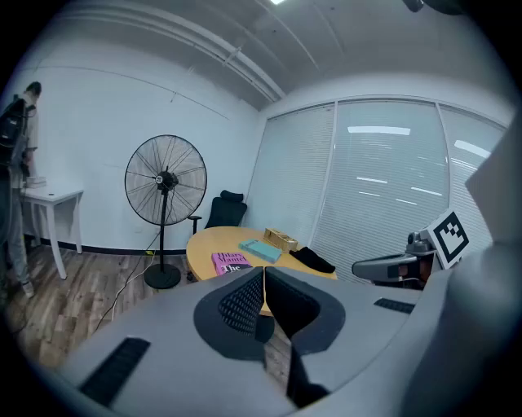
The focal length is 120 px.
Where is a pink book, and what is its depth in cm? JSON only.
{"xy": [232, 262], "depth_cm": 51.5}
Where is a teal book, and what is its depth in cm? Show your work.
Location: (261, 249)
Endpoints: (242, 241), (279, 258)
Span in the image = sqrt((279 - 242)^2 + (258 - 241)^2) = 41 px
Physical span: about 25.4 cm
Distance = focal length * physical span / span in the image = 120 * 25.4 / 41 = 74.3 cm
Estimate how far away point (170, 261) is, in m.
1.33
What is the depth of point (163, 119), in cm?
101.4
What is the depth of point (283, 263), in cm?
68.1
